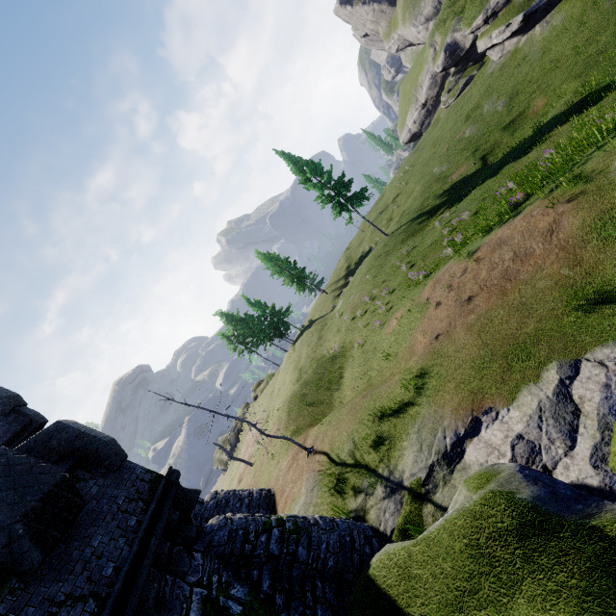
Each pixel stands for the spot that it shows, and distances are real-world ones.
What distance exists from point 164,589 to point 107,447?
344cm

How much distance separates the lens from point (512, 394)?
8.95 m

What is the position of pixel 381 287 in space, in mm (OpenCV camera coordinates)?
(6275, -1764, 26250)

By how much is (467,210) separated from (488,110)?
1883 centimetres

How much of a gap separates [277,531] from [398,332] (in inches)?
436

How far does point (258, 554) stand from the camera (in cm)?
791

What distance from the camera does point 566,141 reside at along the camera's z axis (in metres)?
18.2

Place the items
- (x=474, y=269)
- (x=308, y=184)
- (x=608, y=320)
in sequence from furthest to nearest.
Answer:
(x=308, y=184)
(x=474, y=269)
(x=608, y=320)

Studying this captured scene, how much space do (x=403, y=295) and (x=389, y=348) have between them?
4.73m

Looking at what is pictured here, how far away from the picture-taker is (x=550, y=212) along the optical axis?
10859 millimetres

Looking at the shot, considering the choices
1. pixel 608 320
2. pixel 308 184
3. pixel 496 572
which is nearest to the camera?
pixel 496 572

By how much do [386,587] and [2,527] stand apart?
24.0ft

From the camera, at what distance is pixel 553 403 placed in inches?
315

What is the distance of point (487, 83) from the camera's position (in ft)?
114

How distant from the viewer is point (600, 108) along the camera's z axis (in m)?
17.8

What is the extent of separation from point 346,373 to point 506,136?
26.0 meters

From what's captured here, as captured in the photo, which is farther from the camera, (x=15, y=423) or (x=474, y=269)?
(x=15, y=423)

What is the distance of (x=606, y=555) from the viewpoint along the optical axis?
505 centimetres

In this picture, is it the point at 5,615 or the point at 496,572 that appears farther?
the point at 496,572

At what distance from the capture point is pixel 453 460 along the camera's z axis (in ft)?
29.8

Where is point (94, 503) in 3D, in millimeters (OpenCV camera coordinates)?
(-4553, 4183, 6578)

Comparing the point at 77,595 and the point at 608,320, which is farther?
the point at 608,320

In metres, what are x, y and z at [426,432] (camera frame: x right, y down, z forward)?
(4.03, 4.23, 10.45)
